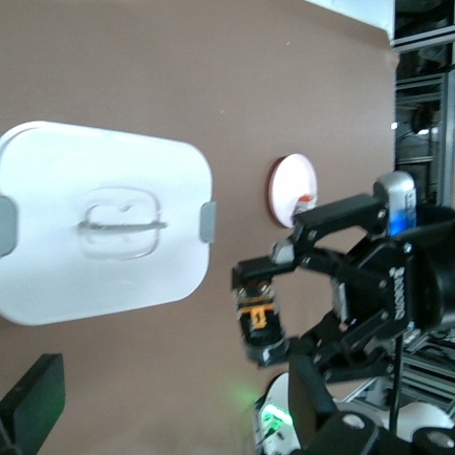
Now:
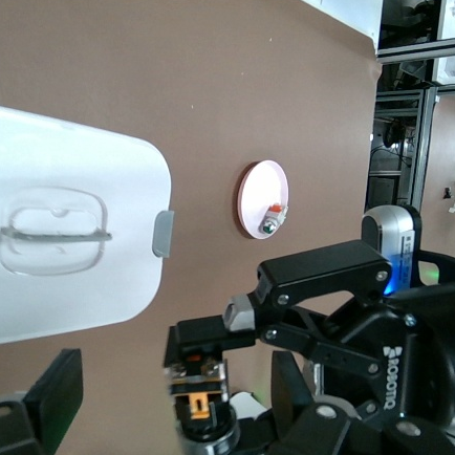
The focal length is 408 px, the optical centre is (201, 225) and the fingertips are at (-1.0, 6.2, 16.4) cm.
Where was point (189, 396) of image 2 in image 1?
[251, 311]
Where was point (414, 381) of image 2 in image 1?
[416, 295]
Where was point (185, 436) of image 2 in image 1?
[248, 345]
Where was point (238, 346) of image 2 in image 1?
[283, 272]
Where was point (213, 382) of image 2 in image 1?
[266, 300]
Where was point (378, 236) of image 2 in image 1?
[386, 195]
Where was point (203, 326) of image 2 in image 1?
[257, 263]
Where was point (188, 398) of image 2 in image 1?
[250, 314]
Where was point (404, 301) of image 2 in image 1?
[404, 237]
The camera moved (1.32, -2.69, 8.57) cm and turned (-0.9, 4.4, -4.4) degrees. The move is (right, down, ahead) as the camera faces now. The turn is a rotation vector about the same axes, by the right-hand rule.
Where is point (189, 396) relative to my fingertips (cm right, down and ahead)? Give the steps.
In image 1: (251, 311)
Lens distortion: small
Without the rotation = (251, 311) rotated by (0.9, -4.4, 4.4) degrees = (213, 306)
Disparity in y = 306 - 396 = -90 px
Pixels from centre = 306 - 225 = 81 px
Depth = (focal length * move down - pixels from centre * move ahead) / disparity = (408 * (-2.69) - 81 * 8.57) / (-90) = (-1097.52 - 694.17) / (-90) = -1791.69 / (-90) = 19.9 cm
Right of the camera = (x - centre x) * depth / focal length = (189 - 201) * 19.9 / 408 = -0.6 cm
Down from the camera = (y - centre y) * depth / focal length = (396 - 225) * 19.9 / 408 = 8.3 cm
From the fingertips = (right, down, depth) - fingertips = (-0.6, 8.3, 19.9) - (-1.0, 6.2, 16.4) = (0.4, 2.1, 3.5) cm
Between the fingers? no
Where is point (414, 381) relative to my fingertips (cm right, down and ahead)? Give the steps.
In image 1: (416, 295)
Lens distortion: small
Without the rotation = (416, 295) rotated by (0.9, -4.4, 4.4) degrees = (372, 301)
Disparity in y = 301 - 381 = -80 px
Pixels from centre = 301 - 225 = 76 px
Depth = (focal length * move down - pixels from centre * move ahead) / disparity = (408 * (-2.69) - 76 * 8.57) / (-80) = (-1097.52 - 651.32) / (-80) = -1748.84 / (-80) = 21.9 cm
Right of the camera: about 11.6 cm
Down from the camera: about 8.4 cm
From the fingertips = (right, down, depth) - fingertips = (11.6, 8.4, 21.9) - (-1.0, 6.2, 16.4) = (12.6, 2.2, 5.5) cm
Between the fingers? no
